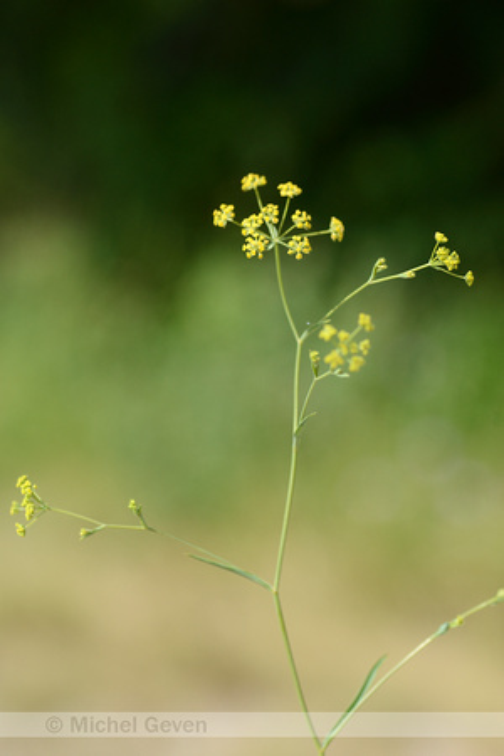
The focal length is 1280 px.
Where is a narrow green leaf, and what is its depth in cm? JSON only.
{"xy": [355, 701], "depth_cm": 27.3}
